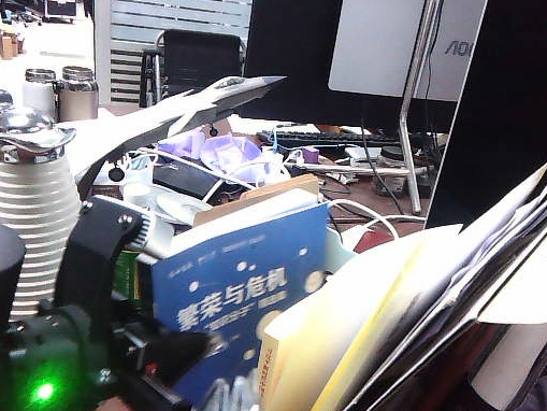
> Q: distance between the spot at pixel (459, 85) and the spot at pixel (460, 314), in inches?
Between the spot at pixel (459, 85) and the spot at pixel (460, 314), the distance is 41.2 in.
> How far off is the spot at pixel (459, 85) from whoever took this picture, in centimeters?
The distance from the camera to the spot at pixel (459, 85) is 114.5 cm.
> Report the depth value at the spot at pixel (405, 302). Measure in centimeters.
Along the camera's viewing axis, the spot at pixel (405, 302) is 21.5 cm out.
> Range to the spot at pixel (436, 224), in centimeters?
Along the camera's viewing axis, the spot at pixel (436, 224) is 60.7 cm out.
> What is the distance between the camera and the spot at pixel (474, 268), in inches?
The spot at pixel (474, 268) appears at a camera distance of 8.9 in.
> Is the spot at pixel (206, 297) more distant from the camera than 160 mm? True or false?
true
